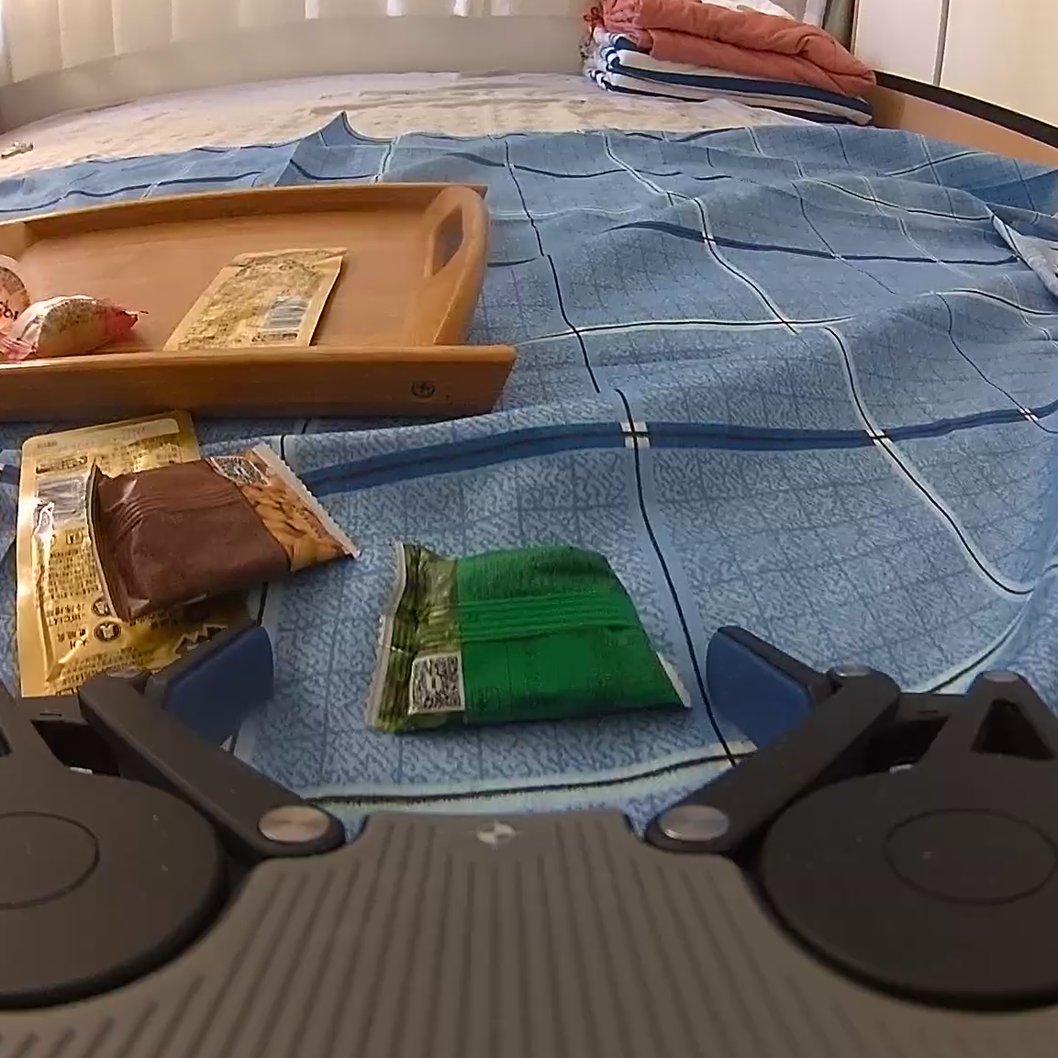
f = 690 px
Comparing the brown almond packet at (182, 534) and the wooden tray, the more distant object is the wooden tray.
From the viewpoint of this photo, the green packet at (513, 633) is 146 millimetres away.
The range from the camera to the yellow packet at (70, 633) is 145 millimetres.
